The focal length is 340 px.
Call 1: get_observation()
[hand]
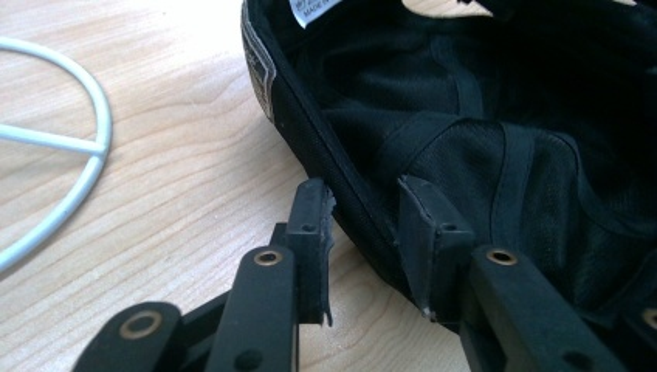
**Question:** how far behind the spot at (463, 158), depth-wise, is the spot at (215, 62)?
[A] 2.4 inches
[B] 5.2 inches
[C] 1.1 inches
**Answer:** A

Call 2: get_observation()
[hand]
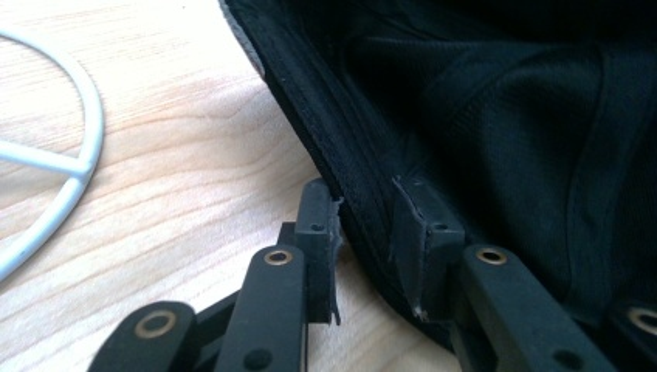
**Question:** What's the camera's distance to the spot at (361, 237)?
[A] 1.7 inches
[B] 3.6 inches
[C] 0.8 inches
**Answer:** B

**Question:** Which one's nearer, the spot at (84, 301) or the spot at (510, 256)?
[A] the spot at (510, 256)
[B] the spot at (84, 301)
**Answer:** A

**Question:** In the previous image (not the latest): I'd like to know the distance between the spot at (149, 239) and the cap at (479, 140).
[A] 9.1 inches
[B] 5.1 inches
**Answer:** B

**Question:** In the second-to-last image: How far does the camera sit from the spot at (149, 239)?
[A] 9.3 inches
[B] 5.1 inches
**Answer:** B

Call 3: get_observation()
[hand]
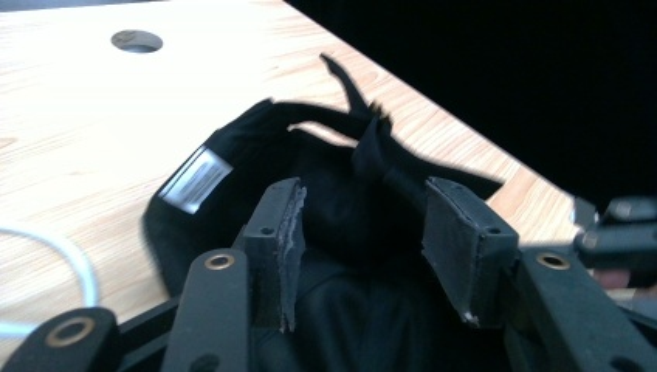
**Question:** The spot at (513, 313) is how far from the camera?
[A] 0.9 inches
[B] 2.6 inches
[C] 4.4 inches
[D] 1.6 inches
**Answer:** B

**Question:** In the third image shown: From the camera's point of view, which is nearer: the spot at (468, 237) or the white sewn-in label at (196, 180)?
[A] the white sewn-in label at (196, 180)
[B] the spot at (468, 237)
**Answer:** B

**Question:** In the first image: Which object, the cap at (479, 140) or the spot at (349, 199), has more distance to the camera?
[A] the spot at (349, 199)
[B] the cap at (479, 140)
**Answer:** B

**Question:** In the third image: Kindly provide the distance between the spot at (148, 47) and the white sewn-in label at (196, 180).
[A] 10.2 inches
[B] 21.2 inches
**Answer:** A

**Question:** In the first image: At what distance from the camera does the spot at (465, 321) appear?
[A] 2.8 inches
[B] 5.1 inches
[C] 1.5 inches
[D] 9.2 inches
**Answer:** A

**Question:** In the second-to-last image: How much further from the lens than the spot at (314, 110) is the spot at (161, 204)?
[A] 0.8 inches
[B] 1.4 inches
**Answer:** A

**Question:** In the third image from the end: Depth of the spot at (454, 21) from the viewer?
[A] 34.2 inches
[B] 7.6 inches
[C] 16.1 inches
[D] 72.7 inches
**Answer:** B

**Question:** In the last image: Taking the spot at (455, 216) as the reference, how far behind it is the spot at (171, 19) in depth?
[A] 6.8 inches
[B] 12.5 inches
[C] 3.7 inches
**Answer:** B

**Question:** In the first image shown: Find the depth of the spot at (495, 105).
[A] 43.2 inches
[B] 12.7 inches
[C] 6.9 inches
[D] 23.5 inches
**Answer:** C

